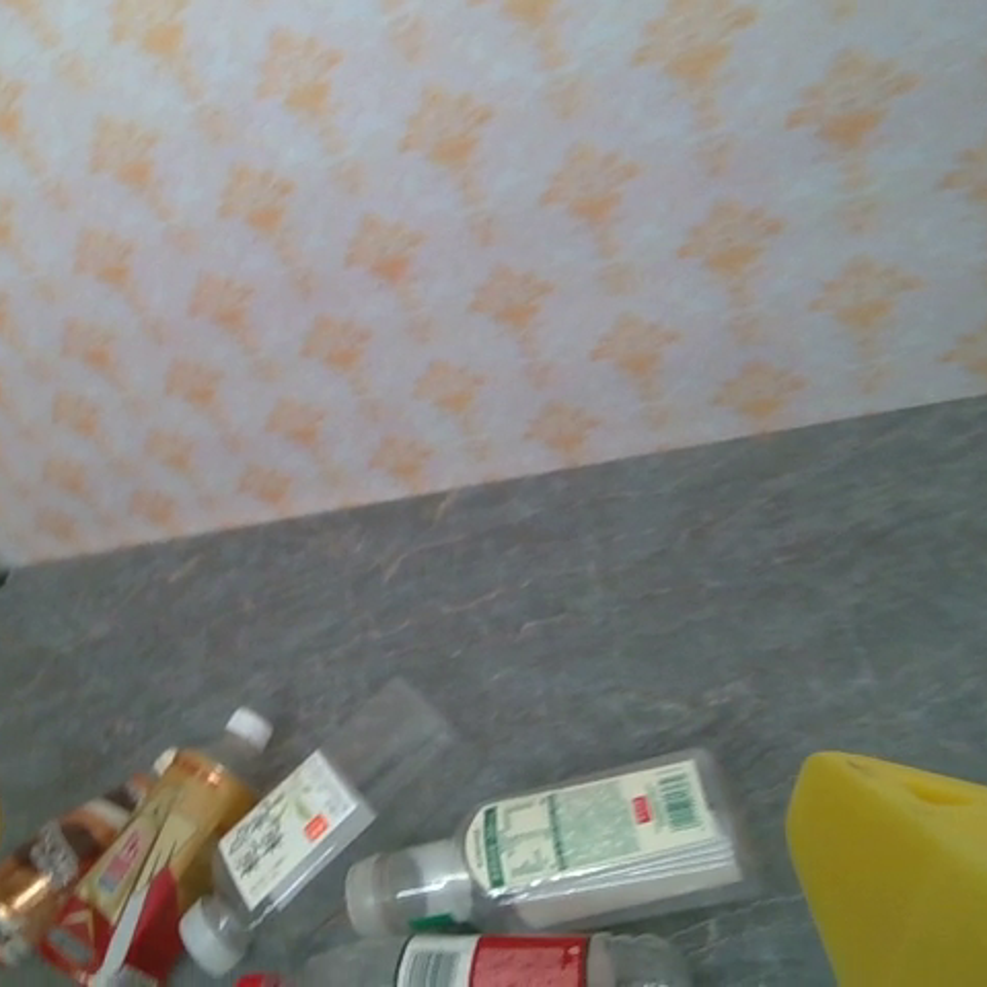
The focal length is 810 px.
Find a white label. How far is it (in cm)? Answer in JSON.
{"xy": [290, 827], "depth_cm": 46.5}
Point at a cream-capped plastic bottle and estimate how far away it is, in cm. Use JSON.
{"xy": [638, 842], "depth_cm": 36.3}
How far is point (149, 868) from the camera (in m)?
0.48
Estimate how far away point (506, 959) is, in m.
0.36
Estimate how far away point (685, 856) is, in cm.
35.3
